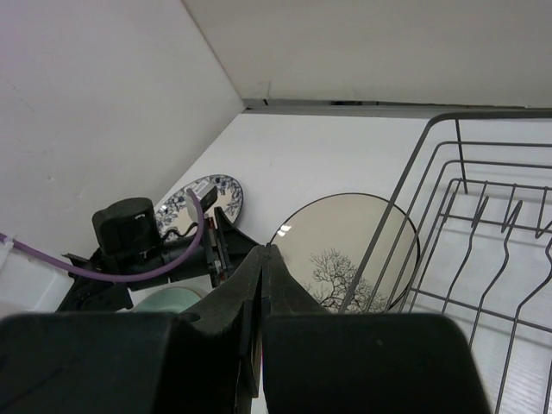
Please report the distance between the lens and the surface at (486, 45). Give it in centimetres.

Looks like 48.4 cm.

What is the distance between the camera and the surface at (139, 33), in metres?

0.699 m from the camera.

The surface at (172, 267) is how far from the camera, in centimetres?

The depth is 42.7 cm.

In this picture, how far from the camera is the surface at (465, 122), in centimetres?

I'd say 53.1 cm.

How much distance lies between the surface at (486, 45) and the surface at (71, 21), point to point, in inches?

27.3 in

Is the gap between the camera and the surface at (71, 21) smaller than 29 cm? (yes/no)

no

